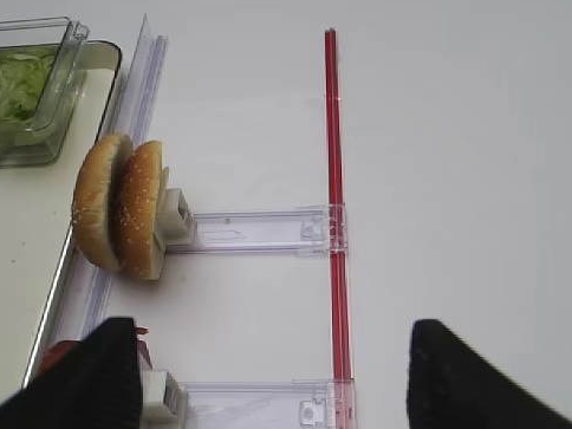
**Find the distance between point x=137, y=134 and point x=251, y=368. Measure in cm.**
Roughly 22.7 cm in a straight line.

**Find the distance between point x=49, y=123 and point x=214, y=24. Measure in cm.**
Roughly 20.3 cm in a straight line.

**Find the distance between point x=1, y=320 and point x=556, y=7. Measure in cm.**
Roughly 52.8 cm in a straight line.

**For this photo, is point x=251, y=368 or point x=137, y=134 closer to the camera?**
The nearer one is point x=251, y=368.

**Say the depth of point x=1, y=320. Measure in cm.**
The camera is 37.8 cm from point x=1, y=320.

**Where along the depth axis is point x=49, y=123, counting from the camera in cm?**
43.1 cm, roughly.

